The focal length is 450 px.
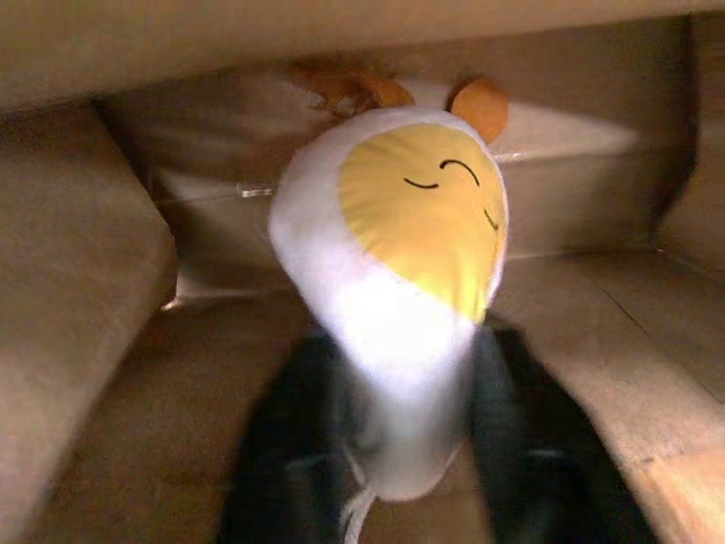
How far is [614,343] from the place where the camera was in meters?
0.139

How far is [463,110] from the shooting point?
162 mm

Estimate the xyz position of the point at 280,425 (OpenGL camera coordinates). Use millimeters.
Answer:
(-11, -24, -67)

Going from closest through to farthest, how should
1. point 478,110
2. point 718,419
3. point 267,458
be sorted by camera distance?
point 267,458 < point 718,419 < point 478,110

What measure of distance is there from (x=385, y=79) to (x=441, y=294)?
0.104 metres

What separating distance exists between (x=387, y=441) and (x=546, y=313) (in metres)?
0.098

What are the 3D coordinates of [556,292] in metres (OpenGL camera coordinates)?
(0.074, -0.009, -0.165)

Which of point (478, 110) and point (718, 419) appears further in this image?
point (478, 110)

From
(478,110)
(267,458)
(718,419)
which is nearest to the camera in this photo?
(267,458)

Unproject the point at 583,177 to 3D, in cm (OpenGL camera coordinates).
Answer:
(9.3, 3.7, -18.1)

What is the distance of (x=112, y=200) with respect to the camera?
15.3 centimetres

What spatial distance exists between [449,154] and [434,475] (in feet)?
0.214

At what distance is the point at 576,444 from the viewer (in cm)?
6.5

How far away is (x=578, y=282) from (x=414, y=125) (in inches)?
4.09

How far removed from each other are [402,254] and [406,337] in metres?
0.014

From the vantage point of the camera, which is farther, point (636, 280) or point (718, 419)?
point (636, 280)

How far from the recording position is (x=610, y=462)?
0.063 meters

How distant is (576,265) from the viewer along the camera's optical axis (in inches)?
6.95

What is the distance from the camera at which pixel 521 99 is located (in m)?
0.164

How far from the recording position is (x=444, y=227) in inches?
3.28

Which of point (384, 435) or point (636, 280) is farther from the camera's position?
point (636, 280)

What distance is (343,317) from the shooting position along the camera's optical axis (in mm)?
79

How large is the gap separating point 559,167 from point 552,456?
14.3 centimetres
